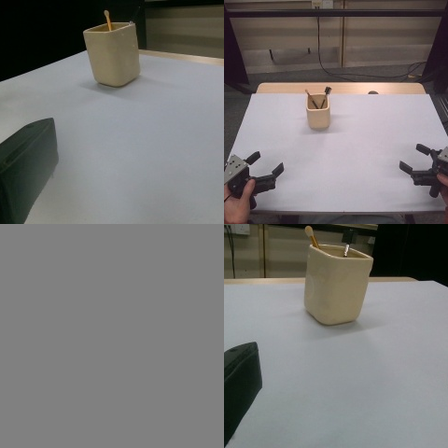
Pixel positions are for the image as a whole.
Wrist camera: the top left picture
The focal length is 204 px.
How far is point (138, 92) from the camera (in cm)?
38.3
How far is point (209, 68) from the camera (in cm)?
43.2
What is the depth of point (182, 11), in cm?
146.9
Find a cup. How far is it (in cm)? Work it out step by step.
Pixel: (112, 54)
Opposite edges: (109, 30), (117, 86)
Apparent size = √((117 - 109)² + (86 - 30)²) = 57 px
True size ≈ 10.4 cm
Depth = focal length · true size / apparent size = 204 · 10.4 / 57 = 37.2 cm
